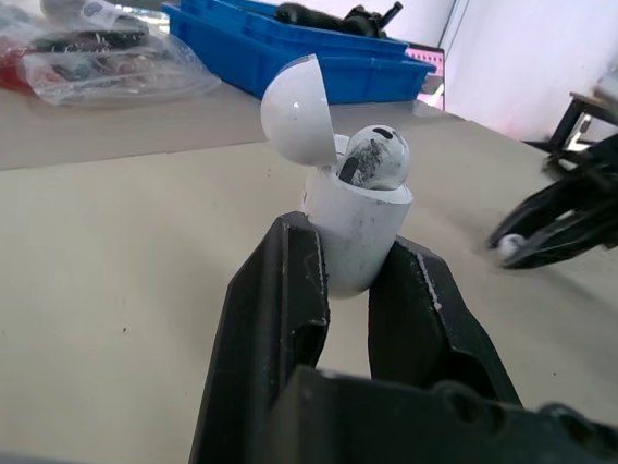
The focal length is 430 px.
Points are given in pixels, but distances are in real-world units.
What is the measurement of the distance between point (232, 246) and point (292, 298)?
6.45 inches

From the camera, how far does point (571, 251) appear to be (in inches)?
10.33

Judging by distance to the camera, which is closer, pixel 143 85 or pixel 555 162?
pixel 555 162

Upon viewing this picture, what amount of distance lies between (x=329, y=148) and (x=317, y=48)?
427mm

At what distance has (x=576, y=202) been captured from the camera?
0.263 meters

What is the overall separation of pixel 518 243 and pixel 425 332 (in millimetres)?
234

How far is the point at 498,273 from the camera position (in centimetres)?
26.7

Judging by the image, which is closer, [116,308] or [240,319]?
[240,319]

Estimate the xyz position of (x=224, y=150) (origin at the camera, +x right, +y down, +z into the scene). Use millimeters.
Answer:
(-66, -64, 334)

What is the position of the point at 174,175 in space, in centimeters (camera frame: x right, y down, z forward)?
(-8.8, -3.7, 27.8)

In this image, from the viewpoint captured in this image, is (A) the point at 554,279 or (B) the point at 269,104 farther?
(A) the point at 554,279

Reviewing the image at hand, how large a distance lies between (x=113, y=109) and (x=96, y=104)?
0.019 metres

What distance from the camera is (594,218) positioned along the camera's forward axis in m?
0.251

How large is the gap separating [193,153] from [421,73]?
0.488 metres

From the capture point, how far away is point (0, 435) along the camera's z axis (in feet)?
0.403

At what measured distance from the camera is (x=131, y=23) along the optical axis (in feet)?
1.279

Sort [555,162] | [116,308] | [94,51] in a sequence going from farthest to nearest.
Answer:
[94,51] > [555,162] > [116,308]

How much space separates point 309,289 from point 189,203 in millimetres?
199

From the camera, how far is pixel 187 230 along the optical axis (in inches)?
8.91

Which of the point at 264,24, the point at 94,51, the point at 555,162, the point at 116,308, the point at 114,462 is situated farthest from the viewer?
the point at 264,24

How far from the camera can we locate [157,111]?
0.370 m

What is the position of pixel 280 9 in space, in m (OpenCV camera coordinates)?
(-0.035, -0.269, 0.509)

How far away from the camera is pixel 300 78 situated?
0.075 meters
